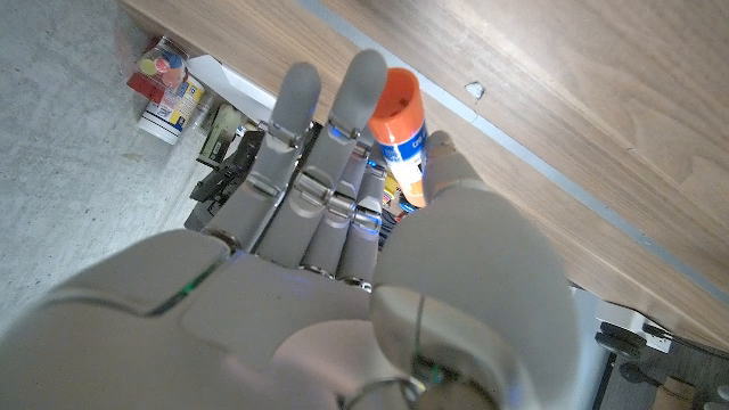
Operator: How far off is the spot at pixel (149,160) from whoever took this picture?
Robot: 95.3 cm
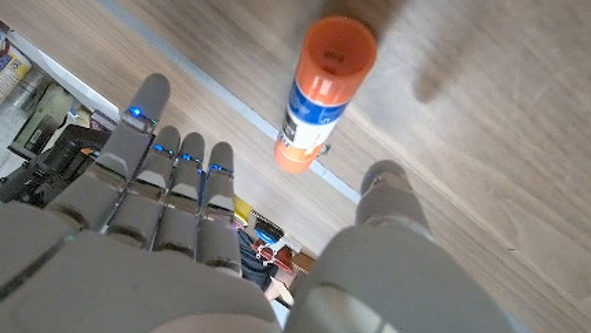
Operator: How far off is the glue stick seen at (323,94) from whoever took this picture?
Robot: 12.6 cm
